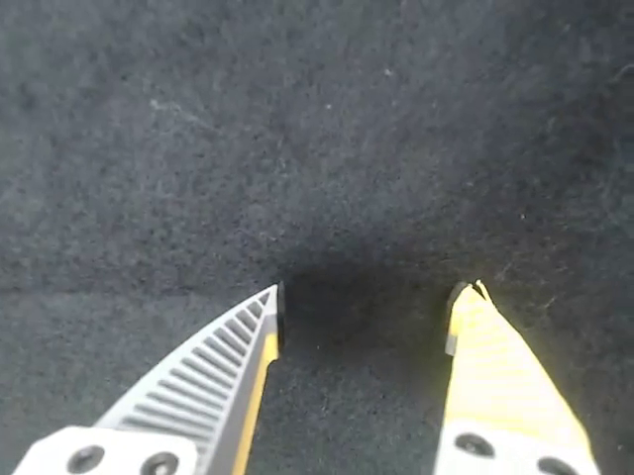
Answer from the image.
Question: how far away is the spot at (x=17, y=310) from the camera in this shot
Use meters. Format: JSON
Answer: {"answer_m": 0.125}

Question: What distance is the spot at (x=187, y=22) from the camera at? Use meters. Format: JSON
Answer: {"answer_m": 0.096}

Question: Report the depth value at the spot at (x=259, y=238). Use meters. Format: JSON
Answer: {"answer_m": 0.116}

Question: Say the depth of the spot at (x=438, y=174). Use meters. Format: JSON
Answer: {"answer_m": 0.109}

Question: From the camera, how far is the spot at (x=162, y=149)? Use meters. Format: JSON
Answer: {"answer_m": 0.107}

